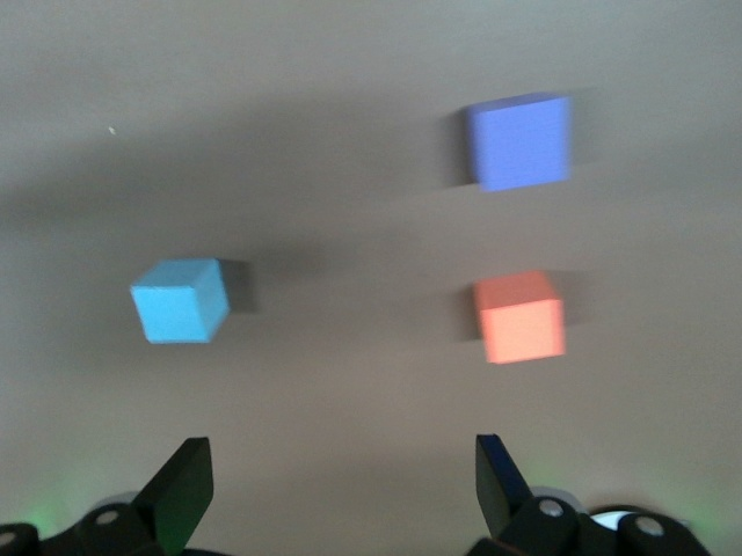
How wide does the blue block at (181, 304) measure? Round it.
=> 9 cm.
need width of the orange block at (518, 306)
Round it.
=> 7 cm.
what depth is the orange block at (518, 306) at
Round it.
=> 39 cm.
